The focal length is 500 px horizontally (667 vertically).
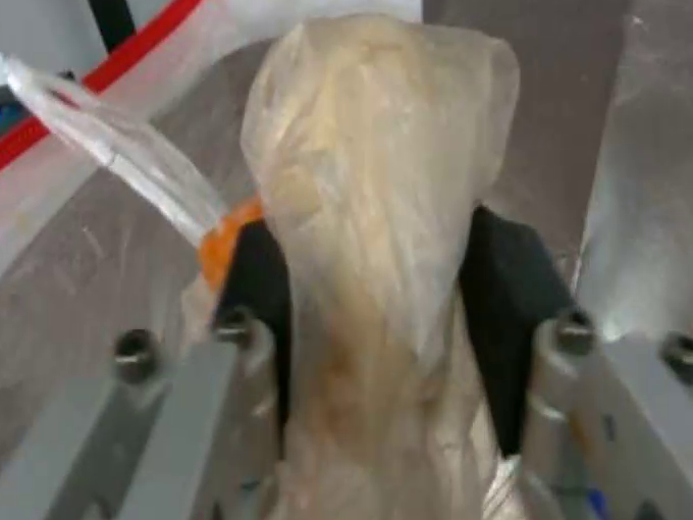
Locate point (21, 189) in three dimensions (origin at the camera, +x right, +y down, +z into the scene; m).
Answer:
(-0.116, -0.019, 0.178)

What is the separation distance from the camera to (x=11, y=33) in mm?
687

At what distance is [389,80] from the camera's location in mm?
106

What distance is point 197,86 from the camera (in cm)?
21.4

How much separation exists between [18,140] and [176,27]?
0.217 feet

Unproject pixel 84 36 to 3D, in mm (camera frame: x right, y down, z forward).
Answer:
(-447, -286, 837)

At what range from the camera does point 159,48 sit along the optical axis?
19.7 centimetres

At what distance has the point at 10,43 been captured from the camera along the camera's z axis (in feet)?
2.24

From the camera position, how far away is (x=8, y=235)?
0.18m

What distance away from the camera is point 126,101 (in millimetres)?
192

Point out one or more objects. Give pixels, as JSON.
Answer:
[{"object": "small clear bag", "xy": [374, 193]}]

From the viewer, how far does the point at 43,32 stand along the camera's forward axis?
2.447 ft
